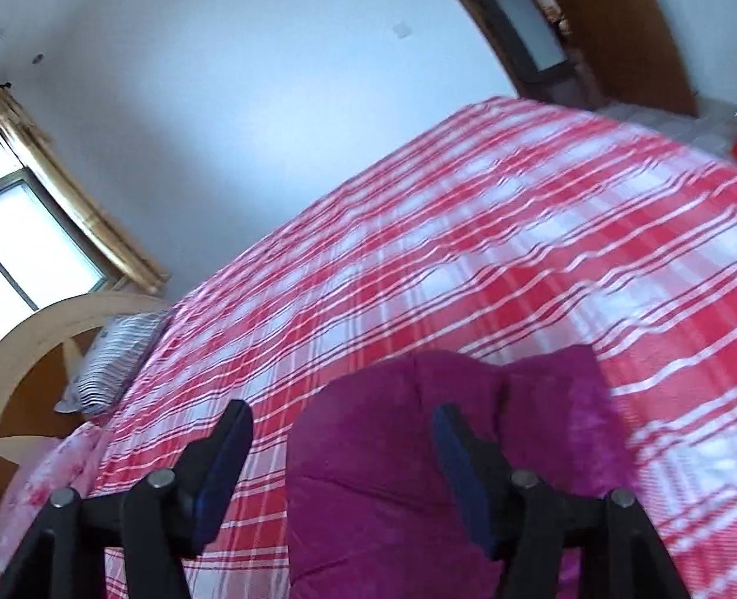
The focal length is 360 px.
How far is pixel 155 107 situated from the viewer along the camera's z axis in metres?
1.734

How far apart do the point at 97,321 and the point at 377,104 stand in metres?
1.855

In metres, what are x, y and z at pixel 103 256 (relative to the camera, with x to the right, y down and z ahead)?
(-1.506, -0.269, 1.651)

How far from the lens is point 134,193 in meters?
2.027

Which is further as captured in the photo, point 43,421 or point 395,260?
point 43,421

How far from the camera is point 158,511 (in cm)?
5.5

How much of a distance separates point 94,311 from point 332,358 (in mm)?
1543

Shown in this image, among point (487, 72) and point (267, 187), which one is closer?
point (487, 72)

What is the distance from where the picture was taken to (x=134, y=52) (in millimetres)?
1504

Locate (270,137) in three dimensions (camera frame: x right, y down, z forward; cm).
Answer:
(-55.4, -95.6, 190.9)

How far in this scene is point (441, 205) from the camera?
63.2cm

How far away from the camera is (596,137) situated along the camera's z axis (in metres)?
0.478

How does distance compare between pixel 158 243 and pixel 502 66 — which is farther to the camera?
pixel 158 243

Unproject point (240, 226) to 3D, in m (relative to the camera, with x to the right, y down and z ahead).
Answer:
(-0.823, -0.484, 2.197)

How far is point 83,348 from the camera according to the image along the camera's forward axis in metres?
1.233

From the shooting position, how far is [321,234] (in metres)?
0.947

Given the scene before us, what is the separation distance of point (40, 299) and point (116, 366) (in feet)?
2.490

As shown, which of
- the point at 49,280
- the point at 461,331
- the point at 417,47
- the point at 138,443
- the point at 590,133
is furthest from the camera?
the point at 417,47

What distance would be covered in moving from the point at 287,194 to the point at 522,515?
87.00 inches

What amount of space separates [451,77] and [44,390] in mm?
2525

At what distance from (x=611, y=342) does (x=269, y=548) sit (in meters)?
0.358

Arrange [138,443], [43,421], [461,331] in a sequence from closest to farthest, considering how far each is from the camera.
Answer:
1. [461,331]
2. [138,443]
3. [43,421]

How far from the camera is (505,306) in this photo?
14.21 inches
